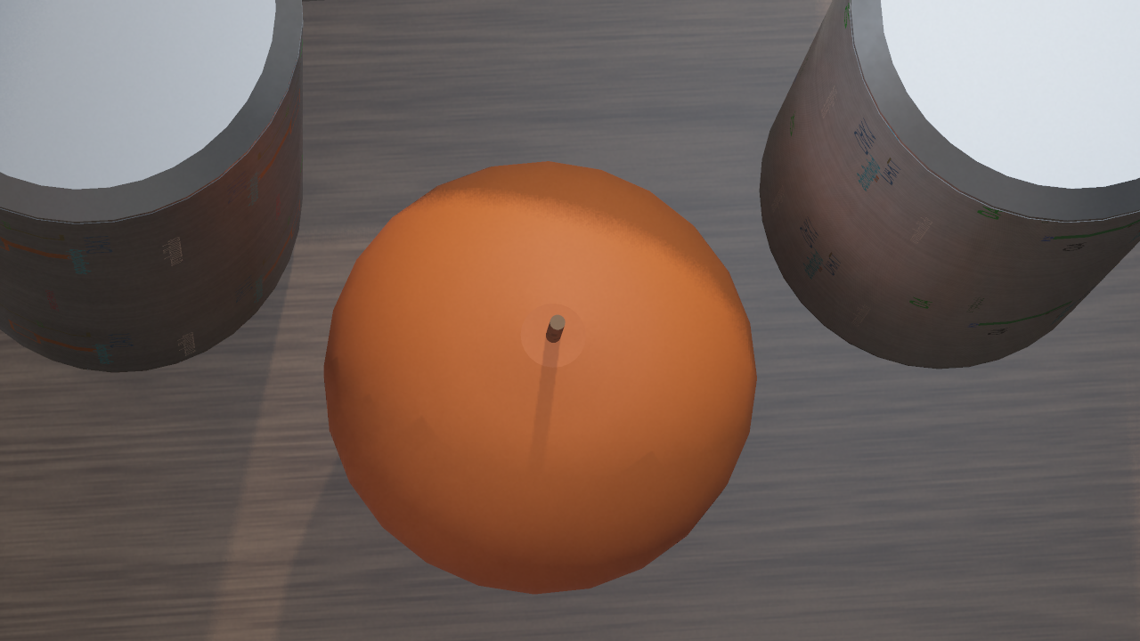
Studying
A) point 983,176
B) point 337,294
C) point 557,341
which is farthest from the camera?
point 337,294

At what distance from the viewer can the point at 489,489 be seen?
594mm

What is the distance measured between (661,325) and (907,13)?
75 mm

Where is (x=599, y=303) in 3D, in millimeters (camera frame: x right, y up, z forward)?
(5, 3, 594)

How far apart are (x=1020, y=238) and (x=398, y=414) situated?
108 millimetres

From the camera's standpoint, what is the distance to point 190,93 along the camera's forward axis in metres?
0.541

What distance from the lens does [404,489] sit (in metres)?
0.602

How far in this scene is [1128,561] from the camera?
26.04 inches

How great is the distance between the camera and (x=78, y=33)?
54.2 cm

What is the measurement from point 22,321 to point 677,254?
11.5 centimetres

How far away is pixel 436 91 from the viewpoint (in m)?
0.671

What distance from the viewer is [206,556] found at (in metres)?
0.649

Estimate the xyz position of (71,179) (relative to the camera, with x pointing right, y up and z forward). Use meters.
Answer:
(-0.074, 0.021, 0.537)

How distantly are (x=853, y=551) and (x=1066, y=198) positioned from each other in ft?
0.416

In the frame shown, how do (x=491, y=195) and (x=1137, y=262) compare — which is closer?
(x=491, y=195)

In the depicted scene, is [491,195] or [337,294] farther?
[337,294]

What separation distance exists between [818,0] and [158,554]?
0.162 meters

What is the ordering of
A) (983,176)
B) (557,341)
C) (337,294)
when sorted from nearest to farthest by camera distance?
(983,176)
(557,341)
(337,294)

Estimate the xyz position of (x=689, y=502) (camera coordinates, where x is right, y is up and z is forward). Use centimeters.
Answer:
(2.0, -3.1, 60.8)

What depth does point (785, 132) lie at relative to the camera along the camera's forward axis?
2.073 feet

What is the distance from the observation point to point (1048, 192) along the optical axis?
0.549 meters

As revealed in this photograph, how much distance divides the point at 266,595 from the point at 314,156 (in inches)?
3.23

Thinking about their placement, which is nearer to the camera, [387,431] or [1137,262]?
[387,431]
